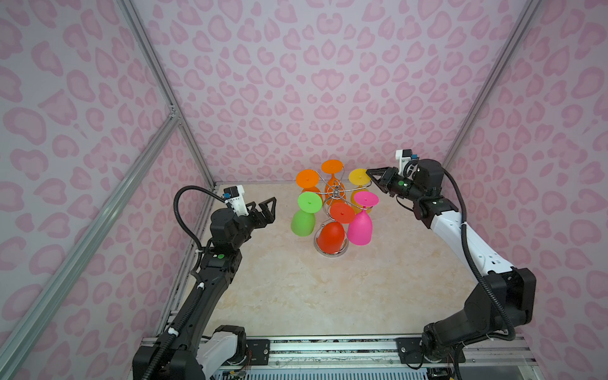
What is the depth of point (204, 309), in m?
0.469
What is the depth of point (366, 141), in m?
1.089
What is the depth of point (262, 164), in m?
1.175
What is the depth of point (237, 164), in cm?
117.7
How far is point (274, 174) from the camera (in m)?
1.222
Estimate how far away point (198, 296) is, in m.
0.482
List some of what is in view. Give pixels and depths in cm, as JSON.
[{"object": "green plastic wine glass", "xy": [309, 203], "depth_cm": 71.2}]
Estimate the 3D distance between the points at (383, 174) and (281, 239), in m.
0.517
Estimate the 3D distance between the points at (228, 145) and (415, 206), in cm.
85.4
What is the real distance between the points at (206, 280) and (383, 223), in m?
0.783
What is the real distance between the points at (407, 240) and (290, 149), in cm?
66.3
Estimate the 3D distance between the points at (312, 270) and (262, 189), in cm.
49.8
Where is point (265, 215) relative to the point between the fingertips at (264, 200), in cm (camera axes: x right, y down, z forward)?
2.1, 4.4, -8.3
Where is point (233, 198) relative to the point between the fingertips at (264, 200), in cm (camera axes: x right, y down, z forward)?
-6.2, -0.7, -11.8
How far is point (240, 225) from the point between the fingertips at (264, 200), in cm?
14.5
